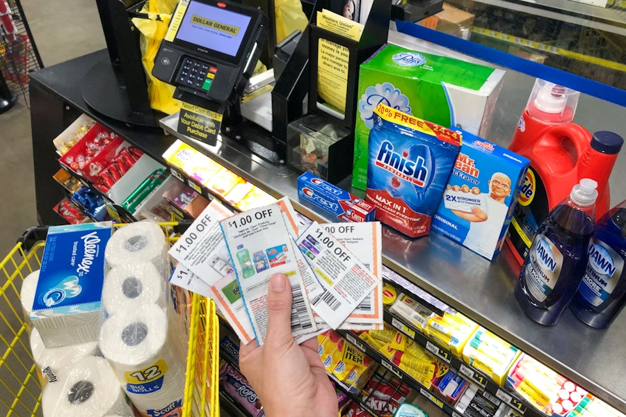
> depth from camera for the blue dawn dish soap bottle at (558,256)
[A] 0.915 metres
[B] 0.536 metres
A
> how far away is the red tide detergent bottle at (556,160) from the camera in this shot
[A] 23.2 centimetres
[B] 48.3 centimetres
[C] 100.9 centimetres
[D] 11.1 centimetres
C
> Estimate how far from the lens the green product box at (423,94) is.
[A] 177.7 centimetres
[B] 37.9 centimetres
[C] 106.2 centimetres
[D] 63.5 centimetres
C
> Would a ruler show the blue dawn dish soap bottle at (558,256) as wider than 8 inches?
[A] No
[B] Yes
A
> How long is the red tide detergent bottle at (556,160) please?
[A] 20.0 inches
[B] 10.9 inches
B
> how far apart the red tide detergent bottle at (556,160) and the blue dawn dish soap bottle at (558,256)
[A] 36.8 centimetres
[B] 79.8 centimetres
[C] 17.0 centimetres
C
